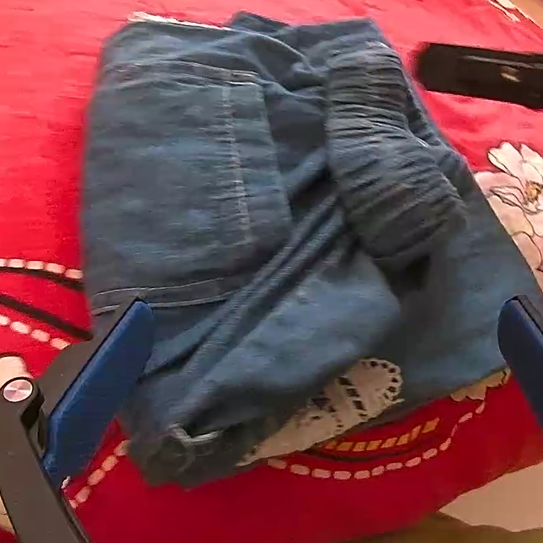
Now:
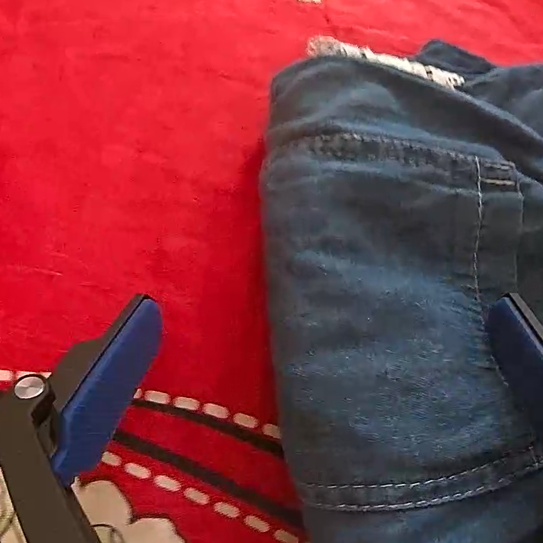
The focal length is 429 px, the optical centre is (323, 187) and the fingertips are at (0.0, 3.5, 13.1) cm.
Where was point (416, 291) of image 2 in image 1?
[167, 155]
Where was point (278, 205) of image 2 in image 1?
[88, 121]
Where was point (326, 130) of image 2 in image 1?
[119, 66]
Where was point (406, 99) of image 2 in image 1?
[189, 41]
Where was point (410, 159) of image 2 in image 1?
[173, 71]
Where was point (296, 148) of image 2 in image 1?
[102, 82]
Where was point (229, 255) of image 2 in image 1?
[70, 167]
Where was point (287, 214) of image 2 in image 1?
[91, 123]
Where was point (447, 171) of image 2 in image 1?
[200, 77]
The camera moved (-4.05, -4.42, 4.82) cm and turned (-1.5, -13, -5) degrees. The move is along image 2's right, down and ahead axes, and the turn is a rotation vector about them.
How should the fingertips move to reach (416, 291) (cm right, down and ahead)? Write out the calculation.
In image 1: (167, 155)
Lens distortion: small
Without the rotation = (167, 155) rotated by (1.5, 13, 5) degrees = (274, 137)
Shift in y = 137 - 291 = -154 px
Pixels from centre = 137 - 187 = -50 px
Depth = (focal length * move down - pixels from centre * move ahead) / shift = (429 * (-4.42) - (-50) * 4.82) / (-154) = (-1896.18 - (-241)) / (-154) = -1655.18 / (-154) = 10.7 cm
Right of the camera = (x - centre x) * depth / focal length = (416 - 323) * 10.7 / 429 = 2.3 cm
Down from the camera = (y - centre y) * depth / focal length = (291 - 187) * 10.7 / 429 = 2.6 cm
From the fingertips = (right, down, depth) - fingertips = (2.3, 2.6, 10.7) - (0.0, 3.5, 13.1) = (2.3, -0.9, -2.4) cm
Between the fingers? maybe
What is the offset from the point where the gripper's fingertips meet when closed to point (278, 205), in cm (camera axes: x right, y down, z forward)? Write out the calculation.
In image 1: (88, 121)
Lens distortion: too large to triangulate
Depth by eye ≈ 11.7 cm
Right of the camera = (x - centre x) * depth / focal length = (278 - 323) * 11.7 / 429 = -1.2 cm
Down from the camera = (y - centre y) * depth / focal length = (205 - 187) * 11.7 / 429 = 0.5 cm
From the fingertips = (right, down, depth) - fingertips = (-1.2, 0.5, 11.7) - (0.0, 3.5, 13.1) = (-1.2, -3.0, -1.4) cm
Between the fingers? no
